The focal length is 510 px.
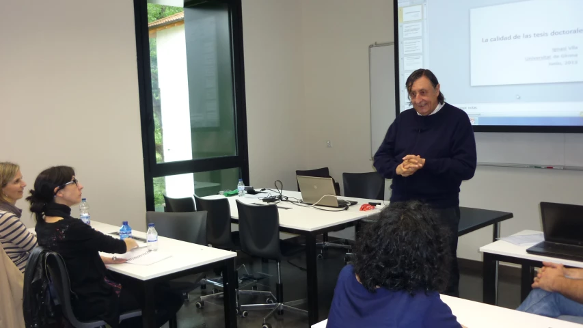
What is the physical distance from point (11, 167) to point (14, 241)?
0.62 meters

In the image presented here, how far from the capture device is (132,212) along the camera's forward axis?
16.2 feet

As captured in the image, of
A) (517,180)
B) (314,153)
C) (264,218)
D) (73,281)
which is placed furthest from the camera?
(314,153)

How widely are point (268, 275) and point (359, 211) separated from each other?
1.42 m

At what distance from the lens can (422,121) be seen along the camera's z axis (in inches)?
132

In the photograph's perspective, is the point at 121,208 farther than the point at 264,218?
Yes

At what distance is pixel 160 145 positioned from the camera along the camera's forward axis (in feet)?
17.4

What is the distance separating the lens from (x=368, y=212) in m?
4.02

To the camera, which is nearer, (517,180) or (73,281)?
(73,281)

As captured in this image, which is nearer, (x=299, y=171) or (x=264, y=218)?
(x=264, y=218)

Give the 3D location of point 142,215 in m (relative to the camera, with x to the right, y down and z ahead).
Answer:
(-1.48, 0.51, 5.04)

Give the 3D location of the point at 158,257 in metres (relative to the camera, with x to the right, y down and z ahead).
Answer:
(-0.78, 0.56, 3.01)

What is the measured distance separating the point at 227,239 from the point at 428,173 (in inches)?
73.1

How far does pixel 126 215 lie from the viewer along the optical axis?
490cm

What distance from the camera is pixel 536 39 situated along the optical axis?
4188mm

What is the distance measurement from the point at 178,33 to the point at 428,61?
8.68ft

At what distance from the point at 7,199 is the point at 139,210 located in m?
1.75

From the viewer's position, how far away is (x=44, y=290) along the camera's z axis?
2588 millimetres

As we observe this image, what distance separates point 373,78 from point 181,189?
8.21 feet

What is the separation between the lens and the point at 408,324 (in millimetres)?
1388

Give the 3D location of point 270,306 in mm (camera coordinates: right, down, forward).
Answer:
(-165, 1147, 4098)

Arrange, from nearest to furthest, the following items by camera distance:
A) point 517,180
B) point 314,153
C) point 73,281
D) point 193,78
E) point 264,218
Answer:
point 73,281
point 264,218
point 517,180
point 193,78
point 314,153

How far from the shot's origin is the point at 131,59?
4906 millimetres
